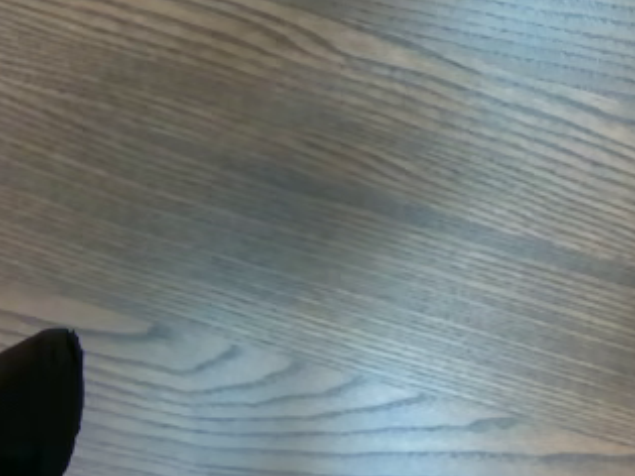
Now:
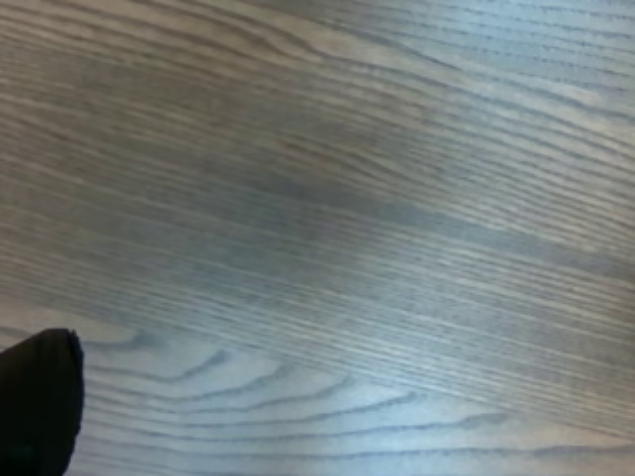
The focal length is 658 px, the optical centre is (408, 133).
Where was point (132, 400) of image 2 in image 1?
[144, 391]
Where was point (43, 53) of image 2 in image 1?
[69, 45]
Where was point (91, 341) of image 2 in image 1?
[106, 332]
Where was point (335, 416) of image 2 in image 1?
[345, 414]
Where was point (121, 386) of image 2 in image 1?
[134, 377]
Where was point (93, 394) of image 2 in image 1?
[104, 386]
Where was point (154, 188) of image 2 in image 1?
[173, 182]
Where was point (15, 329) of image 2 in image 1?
[31, 317]
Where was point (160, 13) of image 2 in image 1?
[185, 8]
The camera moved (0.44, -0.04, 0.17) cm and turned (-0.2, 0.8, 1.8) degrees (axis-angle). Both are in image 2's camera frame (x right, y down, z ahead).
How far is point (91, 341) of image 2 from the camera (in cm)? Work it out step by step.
Match in image 1: (106, 332)
Lens distortion: small
With the camera's turn undone = (106, 332) rotated by (0.2, -0.8, -1.8) degrees = (102, 340)
Shift in x = 102 - 91 = 11 px
Pixels from centre = 102 - 408 = -306 px
Depth = (focal length · move right - pixels from centre · move ahead) / shift = (658 · 0.44 - (-306) · 0.17) / 11 = (289.52 - (-52.02)) / 11 = 341.54 / 11 = 31.0 cm
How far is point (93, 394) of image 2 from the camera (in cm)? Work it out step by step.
Match in image 1: (104, 386)
Lens distortion: small
With the camera's turn undone = (104, 386) rotated by (0.2, -0.8, -1.8) degrees = (101, 395)
Shift in x = 101 - 93 = 8 px, too small to triangulate
Estimated depth ≈ 31.0 cm
